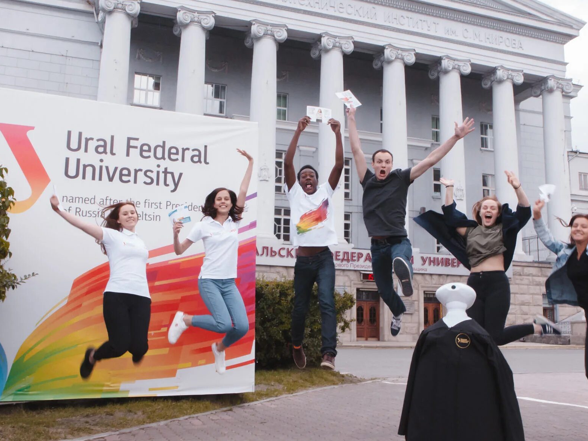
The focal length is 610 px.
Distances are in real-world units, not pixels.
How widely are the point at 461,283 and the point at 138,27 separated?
32.5m

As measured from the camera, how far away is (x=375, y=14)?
108 feet

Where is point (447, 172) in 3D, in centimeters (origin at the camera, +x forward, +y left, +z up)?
(3296, -839, 259)

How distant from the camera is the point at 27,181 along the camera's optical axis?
7925 millimetres

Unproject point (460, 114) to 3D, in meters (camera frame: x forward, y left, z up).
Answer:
(33.45, -9.23, 5.89)

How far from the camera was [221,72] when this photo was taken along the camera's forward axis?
3408 cm

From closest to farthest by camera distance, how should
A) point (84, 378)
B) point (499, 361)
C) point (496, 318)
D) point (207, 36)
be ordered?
1. point (499, 361)
2. point (496, 318)
3. point (84, 378)
4. point (207, 36)

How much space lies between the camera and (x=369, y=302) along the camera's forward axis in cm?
3273

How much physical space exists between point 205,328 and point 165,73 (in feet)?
89.7

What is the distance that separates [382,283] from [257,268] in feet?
71.6

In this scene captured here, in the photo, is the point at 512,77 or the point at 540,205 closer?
the point at 540,205

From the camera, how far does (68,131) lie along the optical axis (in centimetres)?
826

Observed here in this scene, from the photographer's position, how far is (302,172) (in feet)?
24.6

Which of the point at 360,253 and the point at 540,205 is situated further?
the point at 360,253

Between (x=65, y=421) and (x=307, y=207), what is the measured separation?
3.79 metres

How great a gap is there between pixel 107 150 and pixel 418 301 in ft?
84.8

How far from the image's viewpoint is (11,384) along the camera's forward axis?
7.52 metres

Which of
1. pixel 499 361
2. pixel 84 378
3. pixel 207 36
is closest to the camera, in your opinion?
pixel 499 361

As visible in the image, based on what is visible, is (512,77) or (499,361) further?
(512,77)

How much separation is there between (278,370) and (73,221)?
4812 mm

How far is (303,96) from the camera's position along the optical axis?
35560 millimetres

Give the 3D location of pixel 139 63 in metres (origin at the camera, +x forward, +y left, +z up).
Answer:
(32.64, 8.33, 8.47)

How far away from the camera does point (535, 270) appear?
33.5 meters
